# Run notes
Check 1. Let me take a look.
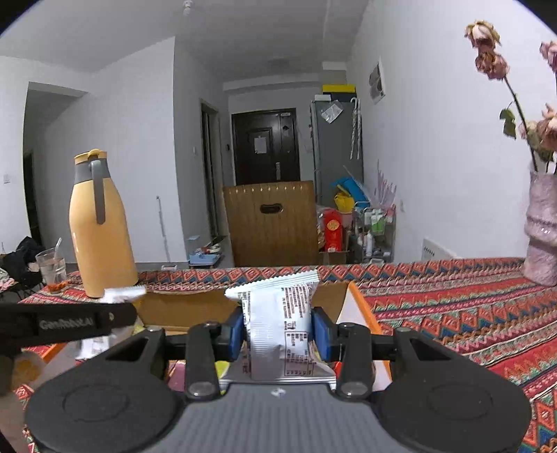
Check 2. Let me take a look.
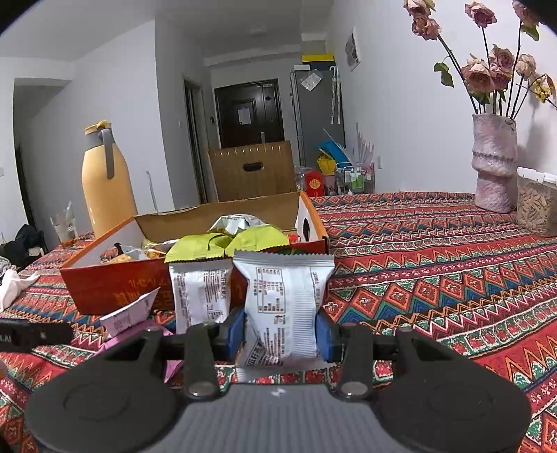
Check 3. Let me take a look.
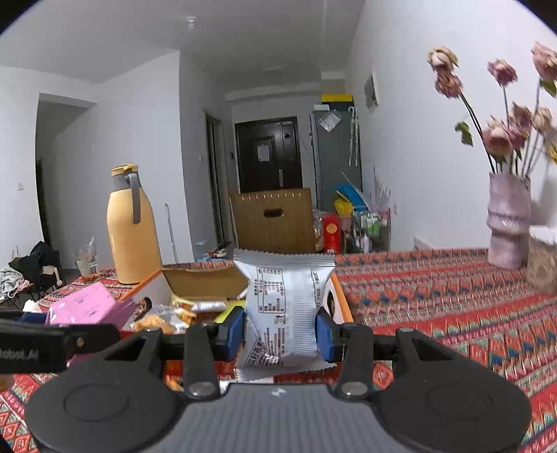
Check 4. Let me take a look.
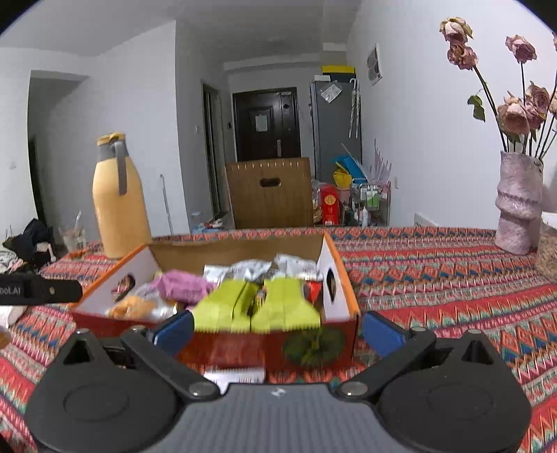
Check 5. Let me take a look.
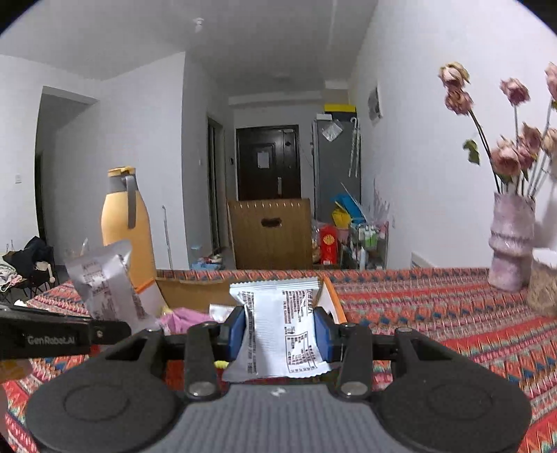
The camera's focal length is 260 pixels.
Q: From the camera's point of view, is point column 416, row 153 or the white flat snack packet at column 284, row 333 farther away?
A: Point column 416, row 153.
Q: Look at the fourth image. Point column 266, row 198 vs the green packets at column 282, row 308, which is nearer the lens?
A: The green packets at column 282, row 308.
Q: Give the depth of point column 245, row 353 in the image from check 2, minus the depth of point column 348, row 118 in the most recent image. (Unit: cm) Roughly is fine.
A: -258 centimeters.
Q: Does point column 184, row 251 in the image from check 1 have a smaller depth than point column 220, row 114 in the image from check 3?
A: Yes.
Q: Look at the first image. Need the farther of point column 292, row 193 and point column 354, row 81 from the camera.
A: Point column 354, row 81.
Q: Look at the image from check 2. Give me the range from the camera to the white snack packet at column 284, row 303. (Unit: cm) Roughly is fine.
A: Around 12 centimeters.
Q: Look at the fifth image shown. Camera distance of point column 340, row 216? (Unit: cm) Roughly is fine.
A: Around 259 centimeters.
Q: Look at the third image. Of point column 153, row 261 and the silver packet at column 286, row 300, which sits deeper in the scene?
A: Point column 153, row 261.
